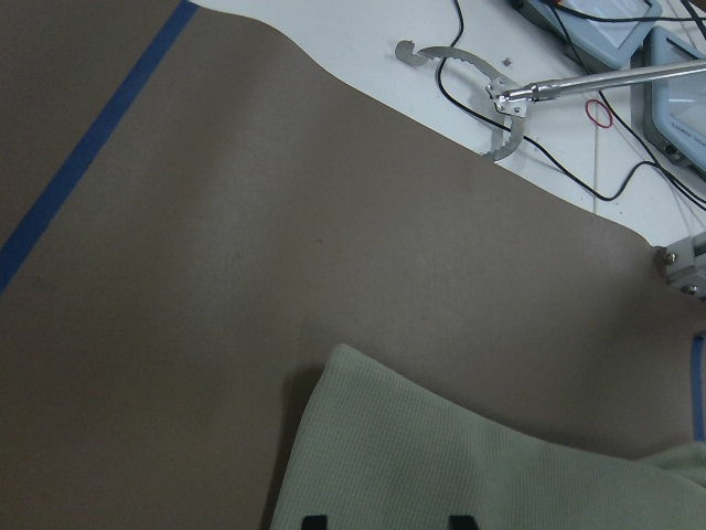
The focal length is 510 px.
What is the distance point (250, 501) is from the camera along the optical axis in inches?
8.44

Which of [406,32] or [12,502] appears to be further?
[406,32]

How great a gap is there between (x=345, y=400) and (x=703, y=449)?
0.25 metres

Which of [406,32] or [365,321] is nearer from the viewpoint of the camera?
[365,321]

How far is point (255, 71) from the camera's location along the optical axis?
301 millimetres

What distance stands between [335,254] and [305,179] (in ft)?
0.15

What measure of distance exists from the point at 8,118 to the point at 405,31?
1.347 feet

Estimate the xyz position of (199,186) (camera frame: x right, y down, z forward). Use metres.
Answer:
(-0.078, -0.041, 0.260)

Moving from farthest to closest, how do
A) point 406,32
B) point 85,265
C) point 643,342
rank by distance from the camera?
point 406,32 > point 643,342 > point 85,265

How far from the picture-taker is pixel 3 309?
0.20 m

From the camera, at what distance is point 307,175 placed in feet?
0.95

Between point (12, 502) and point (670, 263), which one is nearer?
point (12, 502)

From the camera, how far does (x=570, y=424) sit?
0.29 meters

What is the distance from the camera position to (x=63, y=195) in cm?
23.1

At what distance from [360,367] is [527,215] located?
0.553ft

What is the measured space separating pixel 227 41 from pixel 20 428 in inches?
9.00

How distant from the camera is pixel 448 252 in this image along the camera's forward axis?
0.31 metres

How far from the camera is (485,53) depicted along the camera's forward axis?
0.58 m

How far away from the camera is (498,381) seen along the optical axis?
28.7 cm

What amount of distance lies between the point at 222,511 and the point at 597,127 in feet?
1.94

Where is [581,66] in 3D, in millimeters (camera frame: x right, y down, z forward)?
(288, -254, 646)

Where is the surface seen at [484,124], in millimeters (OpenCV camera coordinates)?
(135, -148, 529)

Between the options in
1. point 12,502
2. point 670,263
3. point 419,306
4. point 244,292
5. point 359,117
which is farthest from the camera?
point 670,263
